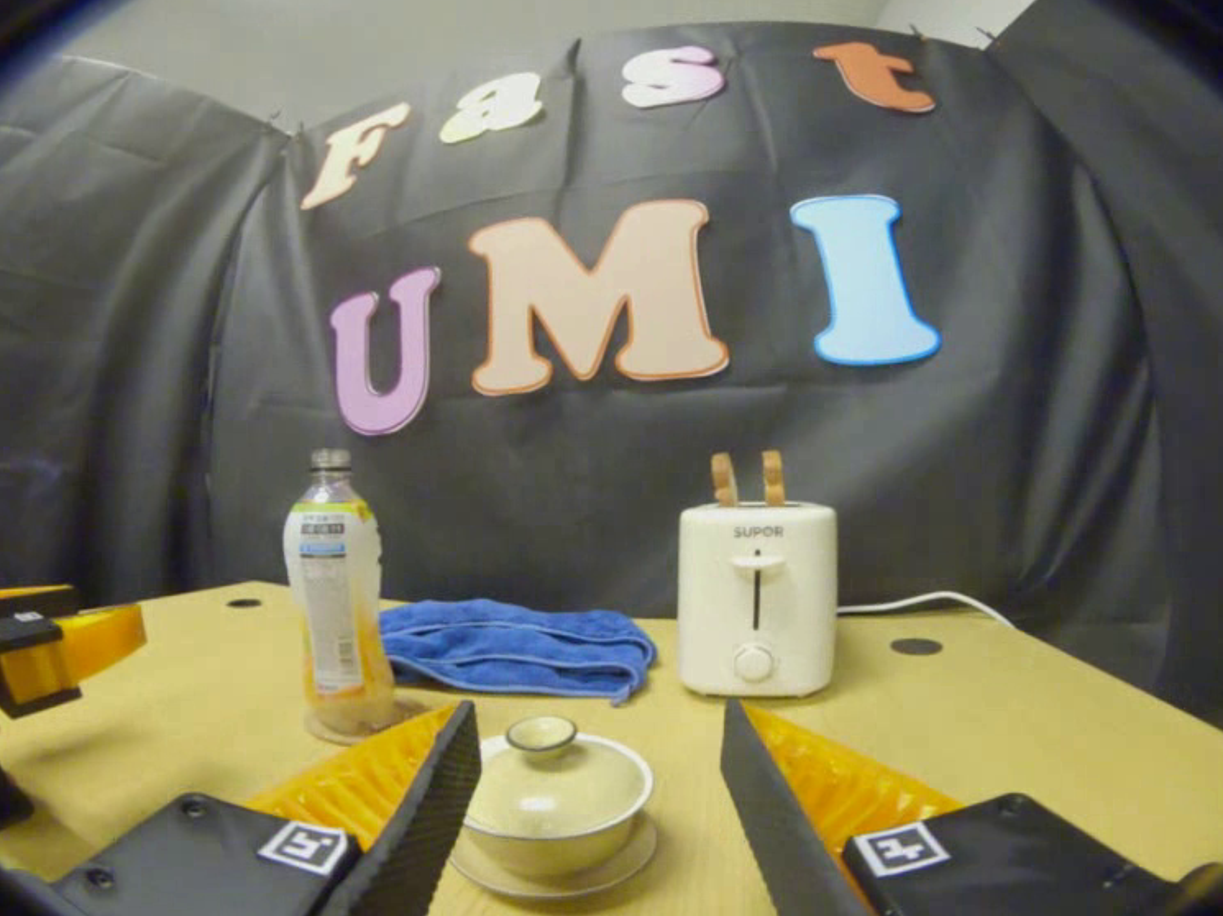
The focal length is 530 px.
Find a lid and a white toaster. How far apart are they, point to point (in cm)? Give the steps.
Lid: pixel (567, 783), depth ≈ 18.5 cm
White toaster: pixel (755, 549), depth ≈ 42.5 cm
Gap across the image ≈ 15.9 cm
Depth gap = 42.5 - 18.5 = 24.0 cm
Distance = sqrt(gap across the image^2 + depth gap^2) = sqrt(15.9^2 + 24.0^2) = 28.8 cm
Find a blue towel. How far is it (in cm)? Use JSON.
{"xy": [471, 644], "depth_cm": 48.7}
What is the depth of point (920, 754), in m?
0.28
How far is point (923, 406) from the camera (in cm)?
63.1
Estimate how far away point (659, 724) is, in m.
0.39
